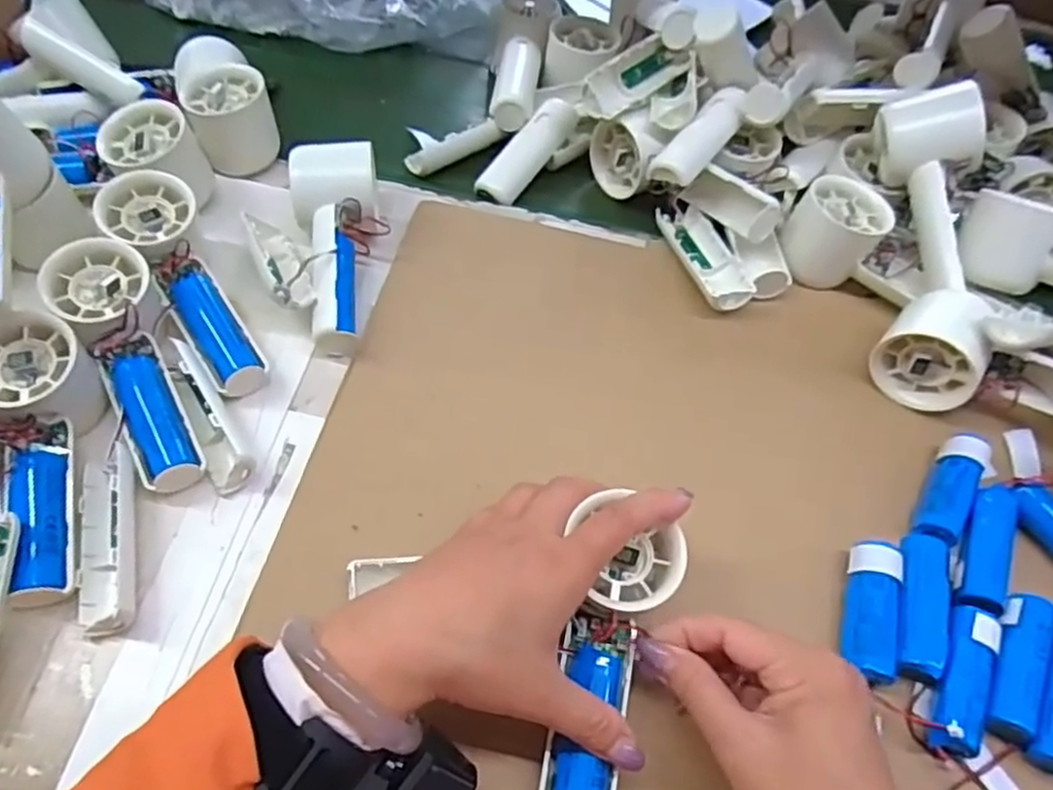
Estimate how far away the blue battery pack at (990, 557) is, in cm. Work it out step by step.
Opposite edges: (998, 484), (980, 608)
True span ≈ 6.9 cm
Apparent span = √((998 - 980)² + (608 - 484)²) = 125 px
Focal length ≈ 720 px
Depth = focal length × true span / apparent span = 720 × 6.9 / 125 = 39.7 cm
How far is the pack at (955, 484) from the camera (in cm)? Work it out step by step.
Opposite edges: (973, 434), (931, 536)
True span ≈ 6.2 cm
Apparent span = √((973 - 931)² + (536 - 434)²) = 110 px
Depth = focal length × true span / apparent span = 720 × 6.2 / 110 = 40.6 cm
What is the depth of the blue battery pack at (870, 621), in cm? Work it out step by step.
Opposite edges: (878, 541), (871, 684)
True span ≈ 7.4 cm
Apparent span = √((878 - 871)² + (684 - 541)²) = 143 px
Depth = focal length × true span / apparent span = 720 × 7.4 / 143 = 37.3 cm
